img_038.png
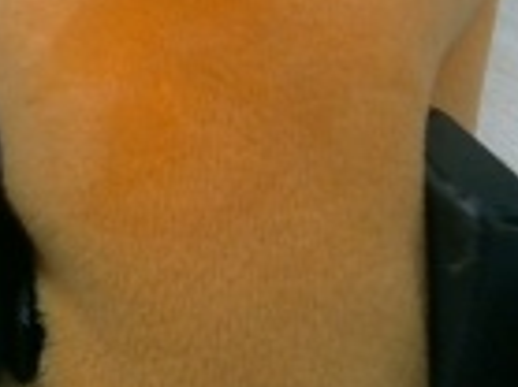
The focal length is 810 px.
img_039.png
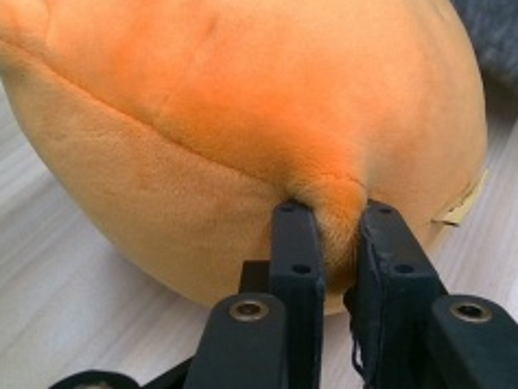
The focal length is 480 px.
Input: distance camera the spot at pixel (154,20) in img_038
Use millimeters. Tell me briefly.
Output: Estimated at 74 mm.
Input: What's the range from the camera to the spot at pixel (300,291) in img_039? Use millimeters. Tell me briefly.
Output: Around 72 mm.
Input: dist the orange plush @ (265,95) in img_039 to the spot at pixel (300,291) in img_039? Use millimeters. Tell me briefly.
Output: I'd say 37 mm.
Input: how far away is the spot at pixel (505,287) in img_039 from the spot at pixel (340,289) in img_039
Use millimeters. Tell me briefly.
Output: Approximately 112 mm.
